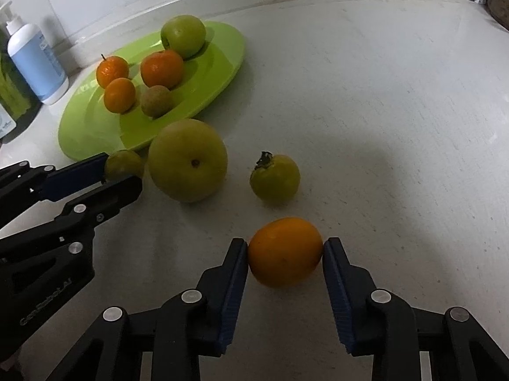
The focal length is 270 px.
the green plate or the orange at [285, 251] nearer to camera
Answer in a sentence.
From the camera's viewpoint, the closer of the green plate and the orange at [285, 251] is the orange.
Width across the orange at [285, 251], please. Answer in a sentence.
For the orange at [285, 251], the width is 3.4 centimetres.
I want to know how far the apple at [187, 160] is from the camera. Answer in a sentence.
The z-distance from the camera to the apple at [187, 160] is 13.9 centimetres.
